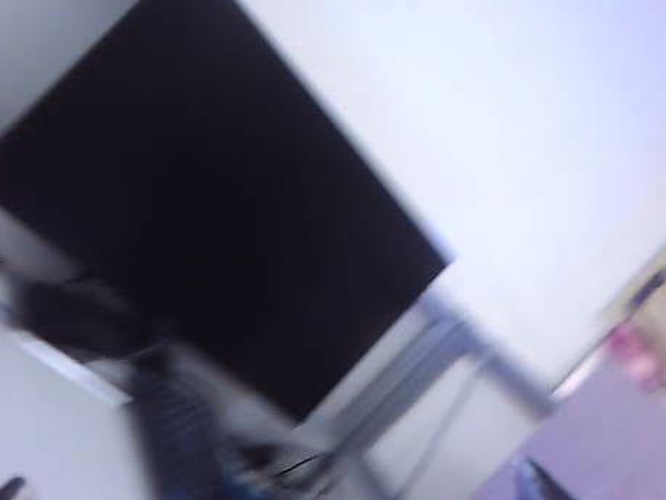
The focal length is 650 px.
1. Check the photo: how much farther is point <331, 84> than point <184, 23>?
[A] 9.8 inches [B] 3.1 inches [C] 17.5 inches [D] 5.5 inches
A
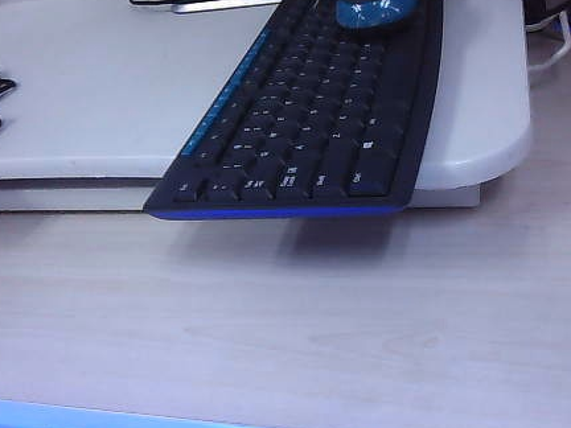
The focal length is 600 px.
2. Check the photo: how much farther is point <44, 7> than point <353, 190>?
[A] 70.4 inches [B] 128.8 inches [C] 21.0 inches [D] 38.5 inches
C
